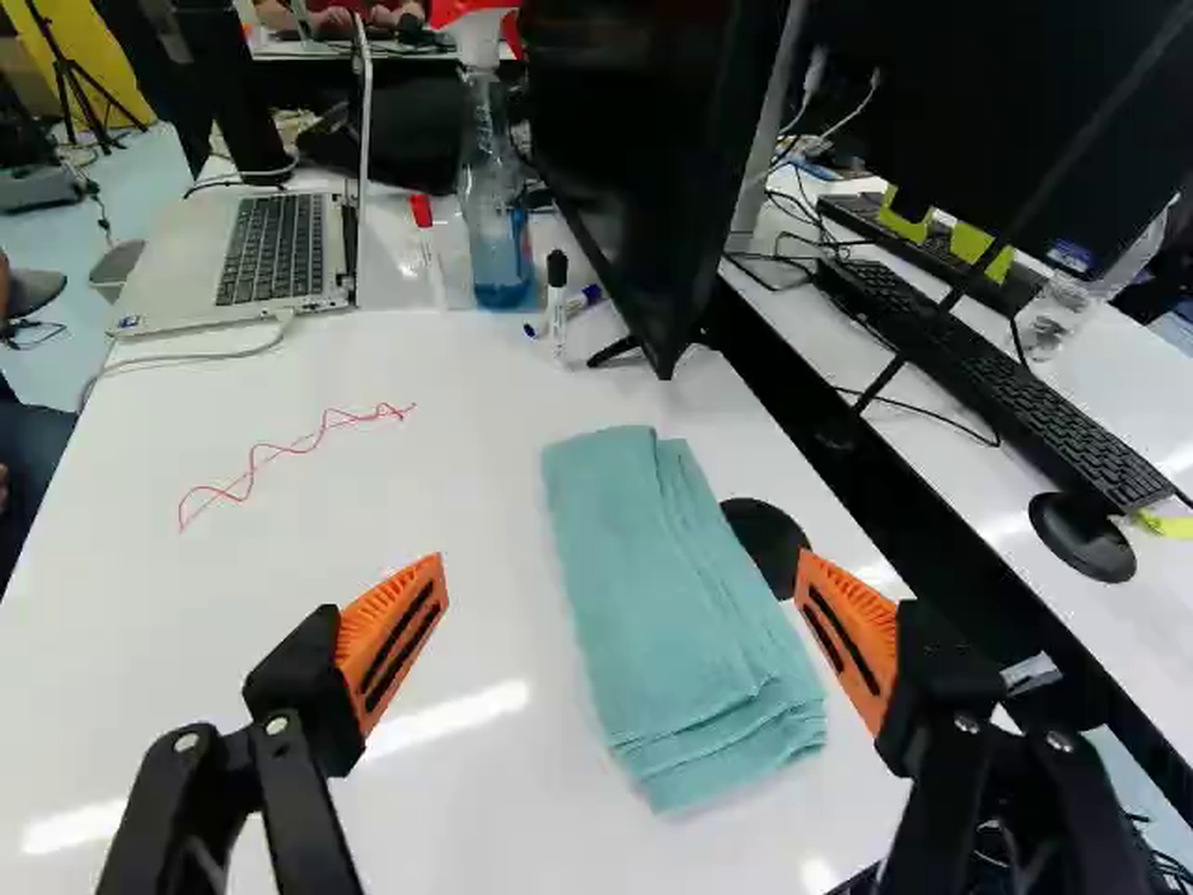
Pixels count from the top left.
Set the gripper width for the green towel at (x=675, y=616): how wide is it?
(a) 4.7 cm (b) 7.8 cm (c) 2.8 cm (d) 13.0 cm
(d) 13.0 cm
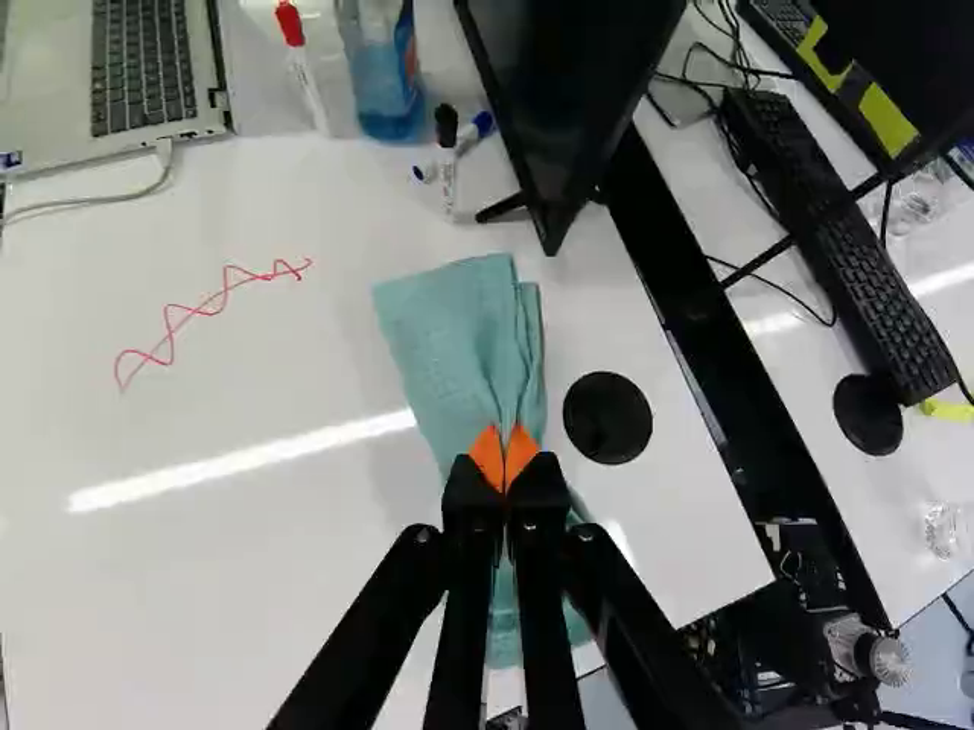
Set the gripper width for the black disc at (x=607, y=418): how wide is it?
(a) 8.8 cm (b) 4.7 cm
(a) 8.8 cm
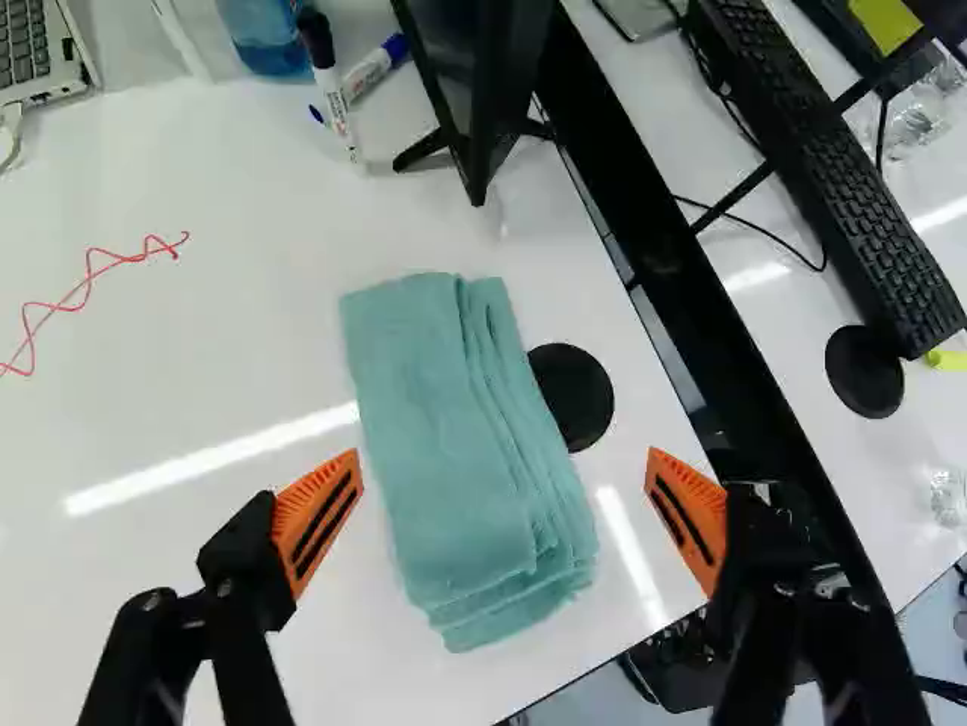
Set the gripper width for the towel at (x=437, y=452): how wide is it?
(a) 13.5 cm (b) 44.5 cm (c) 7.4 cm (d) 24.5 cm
(a) 13.5 cm
